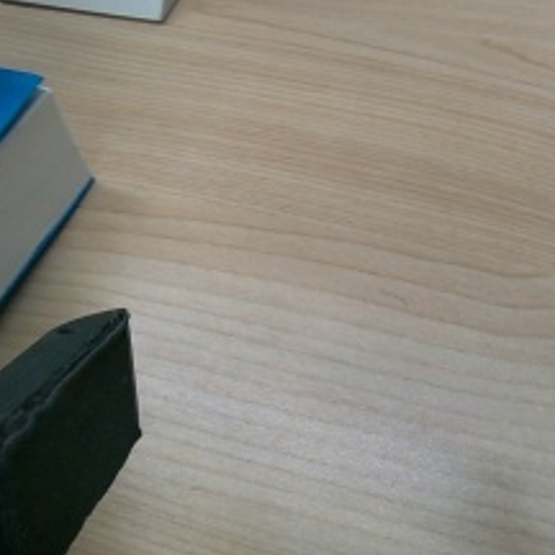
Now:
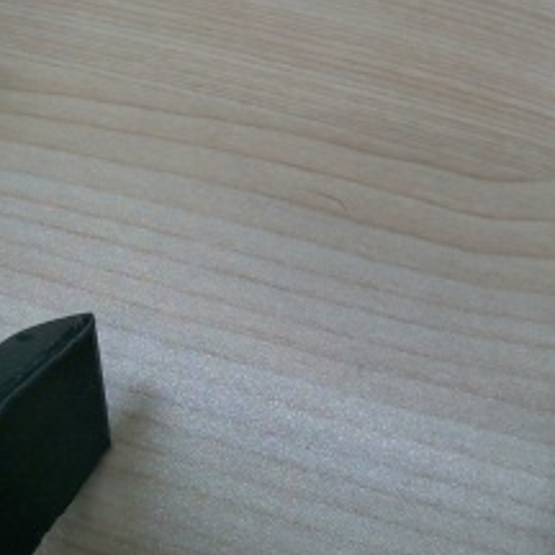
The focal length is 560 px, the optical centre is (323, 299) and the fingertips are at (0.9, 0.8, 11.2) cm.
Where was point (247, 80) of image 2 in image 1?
[323, 201]
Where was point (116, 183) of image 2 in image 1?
[234, 290]
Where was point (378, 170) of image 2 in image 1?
[428, 272]
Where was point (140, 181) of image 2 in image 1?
[251, 287]
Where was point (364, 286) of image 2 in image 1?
[424, 364]
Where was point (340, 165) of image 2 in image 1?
[399, 269]
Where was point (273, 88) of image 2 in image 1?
[343, 207]
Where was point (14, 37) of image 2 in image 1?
[141, 171]
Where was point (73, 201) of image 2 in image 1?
[204, 305]
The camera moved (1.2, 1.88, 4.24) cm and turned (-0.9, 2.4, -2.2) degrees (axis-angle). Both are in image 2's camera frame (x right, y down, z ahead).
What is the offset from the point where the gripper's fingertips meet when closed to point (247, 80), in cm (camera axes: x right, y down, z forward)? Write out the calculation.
In image 1: (323, 201)
Lens distortion: small
Corrected for the turn = (323, 201) rotated by (0.9, -2.4, 2.2) degrees = (303, 191)
Shift in y = 191 - 80 = 111 px
Pixels from centre = 191 - 299 = -108 px
Depth = (focal length * move down - pixels from centre * move ahead) / shift = (560 * 1.88 - (-108) * 4.24) / 111 = (1052.8 - (-457.92)) / 111 = 1510.72 / 111 = 13.6 cm
Right of the camera = (x - centre x) * depth / focal length = (247 - 323) * 13.6 / 560 = -1.8 cm
Down from the camera = (y - centre y) * depth / focal length = (80 - 299) * 13.6 / 560 = -5.3 cm
From the fingertips = (right, down, depth) - fingertips = (-1.8, -5.3, 13.6) - (0.9, 0.8, 11.2) = (-2.7, -6.1, 2.4) cm
Would the fingertips close on that exact spot? no
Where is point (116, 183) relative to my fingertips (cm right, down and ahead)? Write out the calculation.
In image 1: (234, 290)
Lens distortion: small
Corrected for the turn = (234, 290) rotated by (0.9, -2.4, 2.2) degrees = (210, 277)
Shift in x = 210 - 116 = 94 px
Pixels from centre = 210 - 323 = -113 px
Depth = (focal length * move right - pixels from centre * move ahead) / shift = (560 * 1.2 - (-113) * 4.24) / 94 = (672 - (-479.12)) / 94 = 1151.12 / 94 = 12.2 cm
Right of the camera = (x - centre x) * depth / focal length = (116 - 323) * 12.2 / 560 = -4.5 cm
Down from the camera = (y - centre y) * depth / focal length = (183 - 299) * 12.2 / 560 = -2.5 cm
From the fingertips = (right, down, depth) - fingertips = (-4.5, -2.5, 12.2) - (0.9, 0.8, 11.2) = (-5.4, -3.3, 1.0) cm
Would the fingertips close on that exact spot? no
